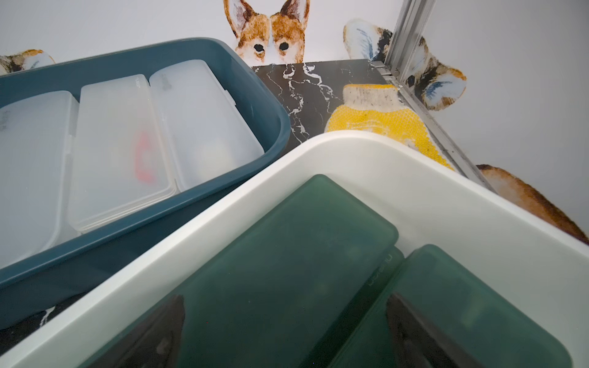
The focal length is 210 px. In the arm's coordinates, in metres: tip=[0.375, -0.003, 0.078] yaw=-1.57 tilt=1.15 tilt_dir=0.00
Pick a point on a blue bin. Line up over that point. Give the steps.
Blue bin: pixel (66, 270)
Where the gripper would land: (286, 305)
Gap right in the picture: about -0.128 m
Gap up in the picture: about 0.019 m
Picture right, in the arm's axes = (cos(yaw), sin(yaw)) = (cos(-1.57), sin(-1.57)) = (0.001, -1.000)
Picture up, in the arm's axes = (-sin(yaw), cos(yaw)) = (1.000, 0.001)
Move = gap right * picture right + gap up * picture up = -0.128 * (0.001, -1.000) + 0.019 * (1.000, 0.001) = (0.019, 0.128) m
New position = tip + move = (0.375, -0.003) + (0.019, 0.128) = (0.394, 0.125) m
Distance to move = sqrt(0.019^2 + 0.128^2) = 0.129 m
Lined up to begin with (within 0.02 m)? 0.129 >= 0.02, so no
